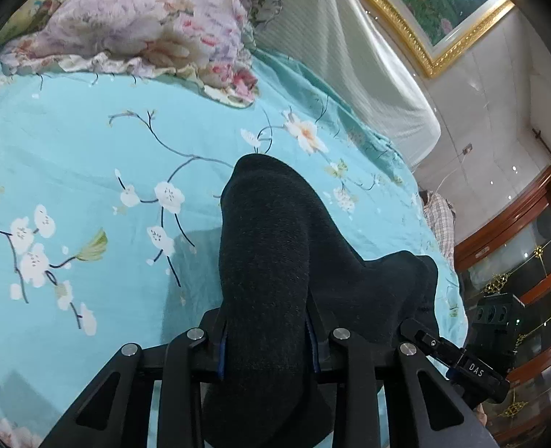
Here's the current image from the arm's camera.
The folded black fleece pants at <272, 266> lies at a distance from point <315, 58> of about 53.7 centimetres.
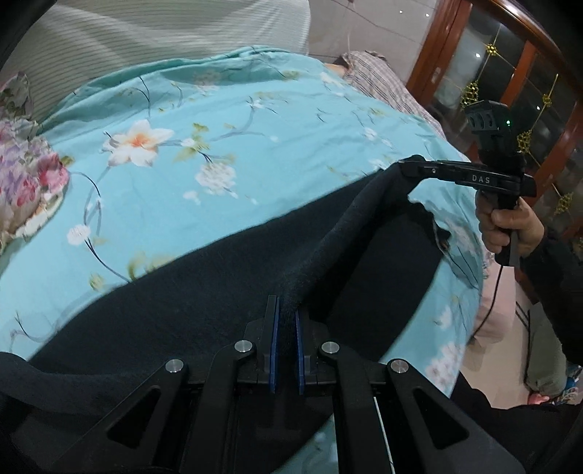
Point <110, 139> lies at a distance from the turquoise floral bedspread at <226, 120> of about 19.7 centimetres.
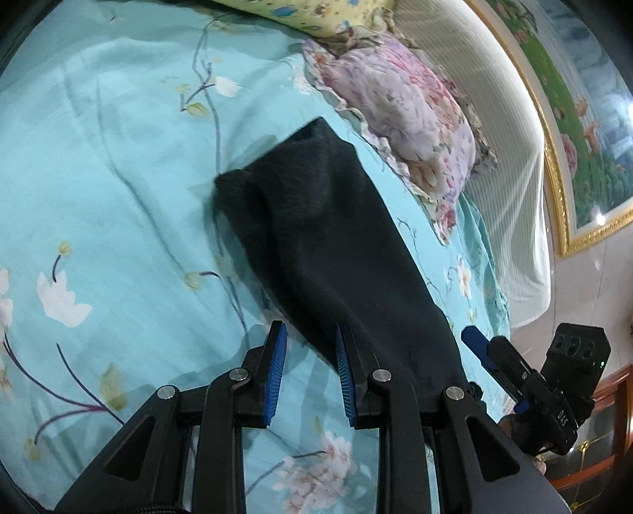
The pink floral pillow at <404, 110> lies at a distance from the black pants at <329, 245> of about 32.5 centimetres.
